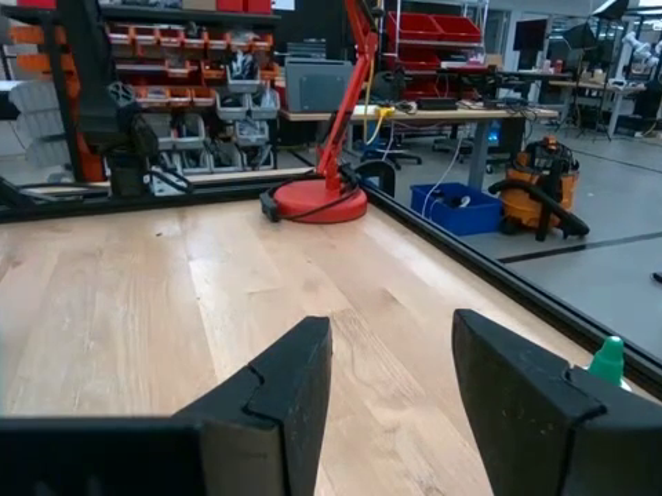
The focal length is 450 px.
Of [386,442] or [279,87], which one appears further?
[279,87]

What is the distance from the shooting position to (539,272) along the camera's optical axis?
2474 millimetres

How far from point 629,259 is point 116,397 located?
303.8 centimetres

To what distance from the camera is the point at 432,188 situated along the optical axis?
302.4 centimetres

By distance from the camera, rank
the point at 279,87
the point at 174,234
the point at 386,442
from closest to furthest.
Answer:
the point at 386,442
the point at 174,234
the point at 279,87

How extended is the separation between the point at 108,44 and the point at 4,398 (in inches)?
18.78

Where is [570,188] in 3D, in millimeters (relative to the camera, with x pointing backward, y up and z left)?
(-2862, 394, -1573)

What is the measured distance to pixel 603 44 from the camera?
14.806ft

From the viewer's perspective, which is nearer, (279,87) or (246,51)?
(246,51)

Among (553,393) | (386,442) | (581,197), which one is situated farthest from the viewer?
(581,197)

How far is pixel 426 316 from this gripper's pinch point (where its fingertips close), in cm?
33.1

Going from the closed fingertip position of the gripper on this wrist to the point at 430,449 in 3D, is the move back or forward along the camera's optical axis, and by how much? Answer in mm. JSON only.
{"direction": "forward", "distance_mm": 175}

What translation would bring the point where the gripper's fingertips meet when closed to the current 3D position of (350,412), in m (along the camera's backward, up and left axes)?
(-0.205, -0.097, 0.001)

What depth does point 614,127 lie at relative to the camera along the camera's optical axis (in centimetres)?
493.8

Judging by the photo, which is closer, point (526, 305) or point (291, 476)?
point (291, 476)

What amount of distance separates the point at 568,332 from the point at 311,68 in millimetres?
2140

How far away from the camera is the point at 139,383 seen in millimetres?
339

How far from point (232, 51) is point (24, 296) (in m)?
1.972

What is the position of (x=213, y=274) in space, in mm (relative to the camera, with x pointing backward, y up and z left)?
(-502, -30, 131)

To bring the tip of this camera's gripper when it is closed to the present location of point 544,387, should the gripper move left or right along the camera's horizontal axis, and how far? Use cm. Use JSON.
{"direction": "right", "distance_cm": 1.7}

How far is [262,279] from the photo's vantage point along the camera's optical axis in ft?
1.615

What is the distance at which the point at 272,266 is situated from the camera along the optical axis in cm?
52.1

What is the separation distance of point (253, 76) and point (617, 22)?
4300 millimetres

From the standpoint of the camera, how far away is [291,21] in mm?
3731

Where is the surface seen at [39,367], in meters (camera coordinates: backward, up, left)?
(-0.355, -0.093, 0.228)

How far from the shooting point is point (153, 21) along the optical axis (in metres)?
2.097

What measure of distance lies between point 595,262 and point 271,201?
8.383ft
